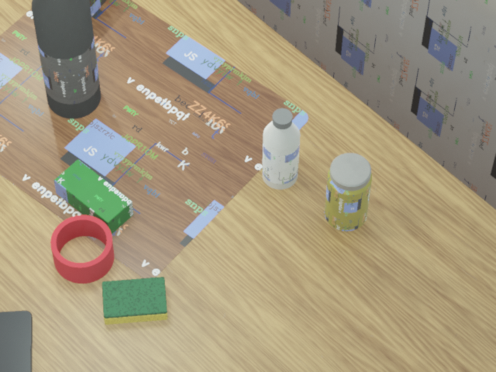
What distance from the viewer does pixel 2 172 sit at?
2399 mm

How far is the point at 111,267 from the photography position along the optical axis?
2303 mm

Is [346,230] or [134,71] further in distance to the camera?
[134,71]

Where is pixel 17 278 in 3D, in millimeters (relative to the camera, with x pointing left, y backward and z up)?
(348, -2293, -140)

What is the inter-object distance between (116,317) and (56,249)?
139 millimetres

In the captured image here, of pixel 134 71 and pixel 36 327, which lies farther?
pixel 134 71

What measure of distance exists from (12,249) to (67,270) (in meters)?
0.111

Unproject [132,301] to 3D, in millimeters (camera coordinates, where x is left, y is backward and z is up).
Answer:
(171, -2242, -171)

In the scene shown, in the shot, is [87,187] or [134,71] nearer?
[87,187]

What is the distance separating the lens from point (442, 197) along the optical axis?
2.379 metres

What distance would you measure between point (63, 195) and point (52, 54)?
220mm

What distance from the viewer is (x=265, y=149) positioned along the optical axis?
231.8cm

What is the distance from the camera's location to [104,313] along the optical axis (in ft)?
7.320

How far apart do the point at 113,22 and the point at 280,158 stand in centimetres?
44.5

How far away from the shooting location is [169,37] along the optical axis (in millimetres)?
2552

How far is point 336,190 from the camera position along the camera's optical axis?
2.256 m

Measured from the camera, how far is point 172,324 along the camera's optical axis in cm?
225.1

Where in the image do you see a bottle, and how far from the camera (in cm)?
(280, 150), 229.7 cm
